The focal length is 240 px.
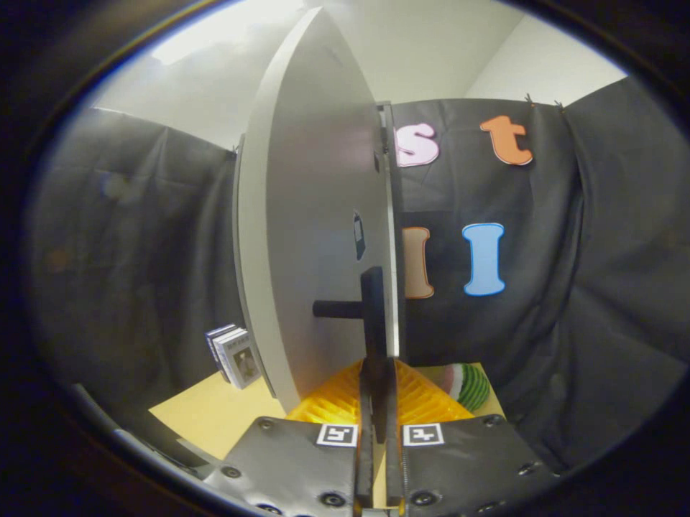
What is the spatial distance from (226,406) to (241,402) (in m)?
0.068

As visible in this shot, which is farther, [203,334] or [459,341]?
[203,334]

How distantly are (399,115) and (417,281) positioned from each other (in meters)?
0.717

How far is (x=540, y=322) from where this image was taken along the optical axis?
0.596 meters

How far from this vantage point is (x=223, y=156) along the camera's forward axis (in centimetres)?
107.2

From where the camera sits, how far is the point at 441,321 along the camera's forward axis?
773mm

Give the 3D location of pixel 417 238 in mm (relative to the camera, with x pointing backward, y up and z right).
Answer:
(-757, 77, 239)

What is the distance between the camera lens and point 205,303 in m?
0.972

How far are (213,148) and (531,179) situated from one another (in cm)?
144.6

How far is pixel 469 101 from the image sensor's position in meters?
0.581

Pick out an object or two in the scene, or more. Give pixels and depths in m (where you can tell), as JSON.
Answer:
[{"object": "patterned box", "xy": [237, 357], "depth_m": 0.747}, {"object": "cabinet door", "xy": [311, 215]}, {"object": "yellow tabletop", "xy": [211, 416]}, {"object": "small dark sticker", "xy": [359, 236]}]

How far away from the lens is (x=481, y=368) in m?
0.700

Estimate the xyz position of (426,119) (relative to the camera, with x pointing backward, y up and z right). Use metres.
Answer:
(-0.670, 0.581, 0.265)

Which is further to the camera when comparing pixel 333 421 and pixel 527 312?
pixel 527 312

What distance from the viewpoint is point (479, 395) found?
46.6 centimetres

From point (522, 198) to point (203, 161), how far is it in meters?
1.399

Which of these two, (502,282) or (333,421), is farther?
(502,282)

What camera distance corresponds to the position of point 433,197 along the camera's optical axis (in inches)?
28.14
